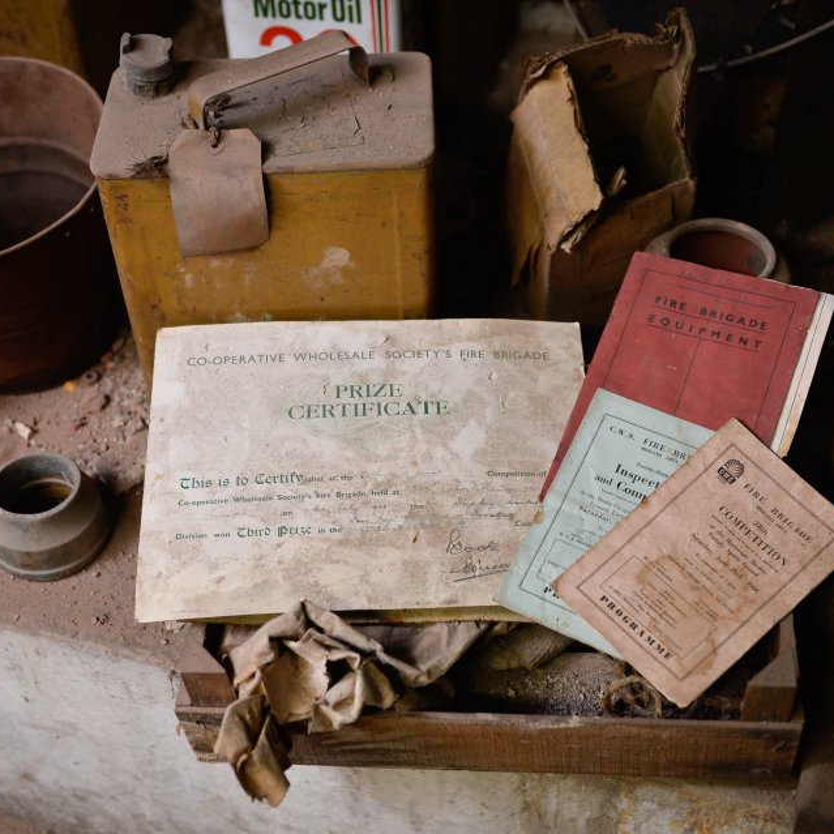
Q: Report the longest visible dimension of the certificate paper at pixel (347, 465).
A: 12 inches.
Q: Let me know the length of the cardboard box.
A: 10 inches.
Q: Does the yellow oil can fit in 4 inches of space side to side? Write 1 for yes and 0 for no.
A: 0
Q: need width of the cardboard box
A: 6 inches.
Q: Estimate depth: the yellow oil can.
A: 46 inches.
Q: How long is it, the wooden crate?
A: 16 inches.
